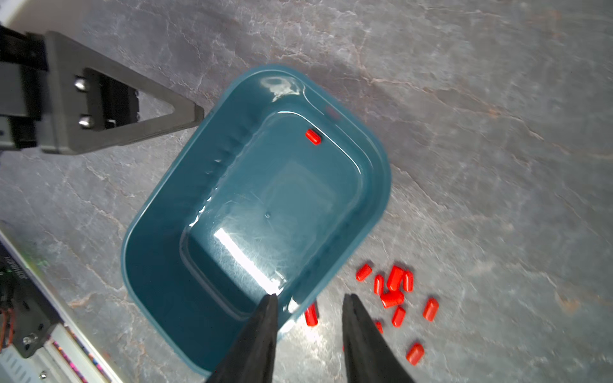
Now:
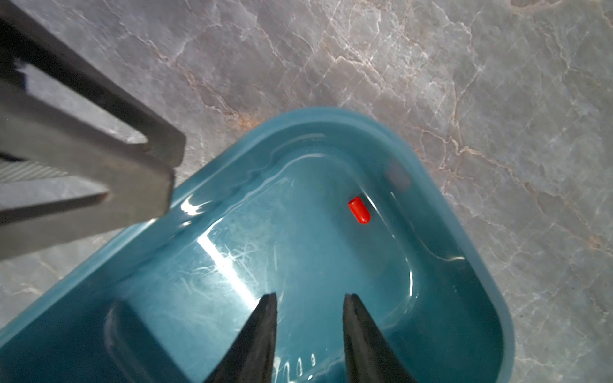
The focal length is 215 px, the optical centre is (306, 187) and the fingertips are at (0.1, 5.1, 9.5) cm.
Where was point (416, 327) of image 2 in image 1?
[366, 201]
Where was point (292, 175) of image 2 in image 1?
[268, 128]
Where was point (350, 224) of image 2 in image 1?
[310, 147]
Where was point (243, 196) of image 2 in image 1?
[242, 147]
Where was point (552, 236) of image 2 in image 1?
[458, 117]
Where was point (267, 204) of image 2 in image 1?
[257, 150]
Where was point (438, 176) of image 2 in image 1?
[361, 102]
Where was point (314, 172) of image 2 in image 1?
[281, 122]
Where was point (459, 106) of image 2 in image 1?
[361, 56]
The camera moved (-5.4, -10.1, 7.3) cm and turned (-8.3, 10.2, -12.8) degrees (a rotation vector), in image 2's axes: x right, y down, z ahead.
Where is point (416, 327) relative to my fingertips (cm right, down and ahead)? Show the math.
In image 1: (366, 201)
Lens distortion: small
Without the rotation = (366, 201) rotated by (8.3, -10.2, 12.8) degrees = (325, 178)
Parallax in y = 178 - 327 = -149 px
Pixels from centre = 178 - 187 = -9 px
Depth = (focal length * move down - pixels from centre * move ahead) / parallax = (215 * (-10.1) - (-9) * 7.3) / (-149) = (-2171.5 - (-65.7)) / (-149) = -2105.8 / (-149) = 14.1 cm
Right of the camera ~ 7.2 cm
Down from the camera ~ 8.6 cm
From the fingertips = (right, down, depth) - fingertips = (7.2, 8.6, 14.1) - (0.1, 5.1, 9.5) = (7.1, 3.5, 4.6) cm
Is that point where the fingertips would close? no
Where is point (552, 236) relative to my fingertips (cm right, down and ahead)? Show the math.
In image 1: (458, 117)
Lens distortion: small
Without the rotation = (458, 117) rotated by (8.3, -10.2, 12.8) degrees = (426, 121)
Parallax in x = 426 - 552 = -126 px
Pixels from centre = 426 - 306 = 120 px
Depth = (focal length * move right - pixels from centre * move ahead) / parallax = (215 * (-5.4) - 120 * 7.3) / (-126) = (-1161 - 876) / (-126) = -2037 / (-126) = 16.2 cm
Right of the camera ~ 18.6 cm
Down from the camera ~ 3.5 cm
From the fingertips = (right, down, depth) - fingertips = (18.6, 3.5, 16.2) - (0.1, 5.1, 9.5) = (18.5, -1.6, 6.7) cm
Is that point where the fingertips would close? no
